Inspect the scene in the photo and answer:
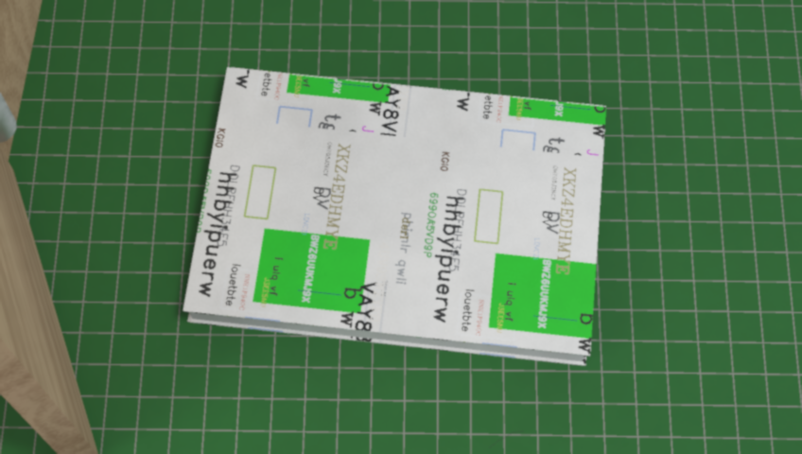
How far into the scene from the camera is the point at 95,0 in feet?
2.437

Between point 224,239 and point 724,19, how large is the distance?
28.7cm

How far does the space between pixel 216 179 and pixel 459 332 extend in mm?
141

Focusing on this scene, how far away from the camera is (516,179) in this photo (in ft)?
2.252

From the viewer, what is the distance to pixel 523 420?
65.8 centimetres

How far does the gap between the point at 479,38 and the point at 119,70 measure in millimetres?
187

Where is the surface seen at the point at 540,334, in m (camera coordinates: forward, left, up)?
(0.656, -0.065, -0.050)

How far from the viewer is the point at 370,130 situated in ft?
2.283

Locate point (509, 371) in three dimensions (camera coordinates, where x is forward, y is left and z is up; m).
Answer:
(0.667, -0.051, -0.068)

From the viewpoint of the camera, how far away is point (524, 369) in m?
0.667

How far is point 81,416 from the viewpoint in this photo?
635 millimetres

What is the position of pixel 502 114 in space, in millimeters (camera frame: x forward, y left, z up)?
(700, -50, 56)

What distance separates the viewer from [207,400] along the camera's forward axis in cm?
66.1

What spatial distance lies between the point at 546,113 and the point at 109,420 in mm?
258

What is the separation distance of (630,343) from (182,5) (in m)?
0.292

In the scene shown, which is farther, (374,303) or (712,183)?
(712,183)

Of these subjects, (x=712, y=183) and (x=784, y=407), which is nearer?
(x=784, y=407)

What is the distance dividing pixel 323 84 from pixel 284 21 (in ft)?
0.178

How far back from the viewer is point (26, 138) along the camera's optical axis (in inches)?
28.03

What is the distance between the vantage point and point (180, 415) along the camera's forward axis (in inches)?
25.90
